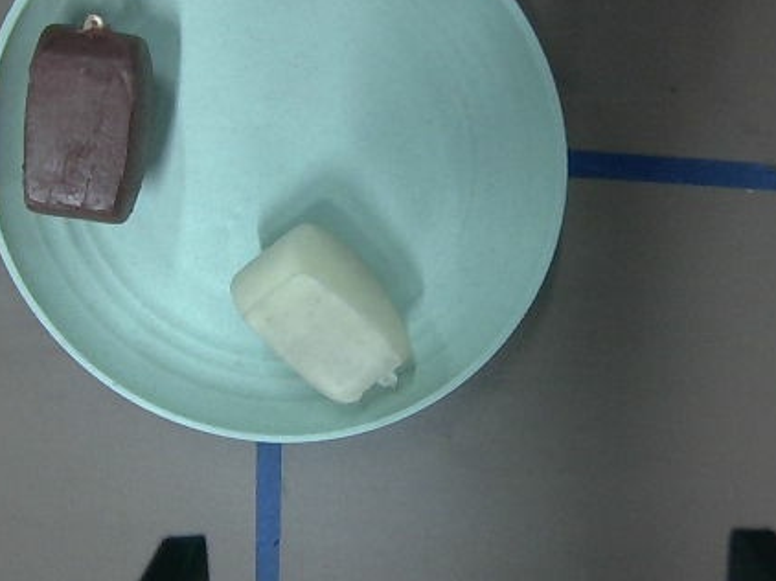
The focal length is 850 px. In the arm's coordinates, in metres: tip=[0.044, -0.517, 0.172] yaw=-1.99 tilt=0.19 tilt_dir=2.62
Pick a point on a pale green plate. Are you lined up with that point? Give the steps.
Pale green plate: at (352, 78)
Where the gripper would land: (437, 273)
Error right in the image ~ -0.030 m
Error up in the image ~ 0.073 m
Image right, in the arm's axes = (cos(yaw), sin(yaw)) = (cos(-1.99), sin(-1.99)) = (-0.407, -0.913)
Image up, in the arm's axes = (-sin(yaw), cos(yaw)) = (0.913, -0.407)
Move = error right * image right + error up * image up = -0.030 * (-0.407, -0.913) + 0.073 * (0.913, -0.407) = (0.079, -0.002) m
Goal = tip + move = (0.044, -0.517) + (0.079, -0.002) = (0.123, -0.519) m
Length of the move = sqrt(0.079**2 + (-0.002)**2) = 0.079 m
Lined up (within 0.02 m)? 0.079 >= 0.02, so no
